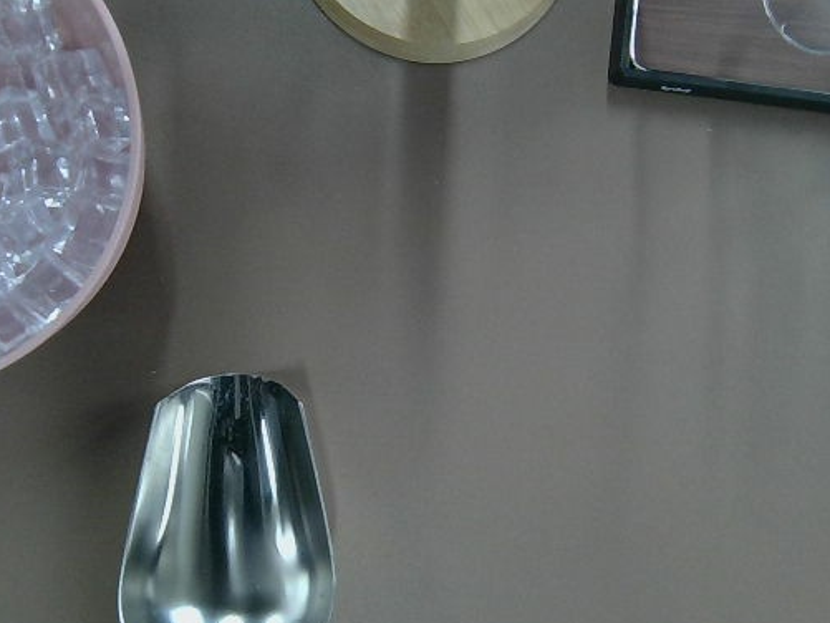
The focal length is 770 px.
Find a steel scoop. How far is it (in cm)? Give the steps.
Location: (226, 598)
Endpoints: (128, 538), (333, 576)
Apparent span = sqrt((333 - 128)^2 + (576 - 538)^2) = 208 px
Actual span ≈ 9.6 cm
Depth = focal length * actual span / apparent span = 770 * 9.6 / 208 = 35.5 cm
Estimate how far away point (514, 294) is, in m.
0.397
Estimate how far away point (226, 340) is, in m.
0.384
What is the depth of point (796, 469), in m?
0.412
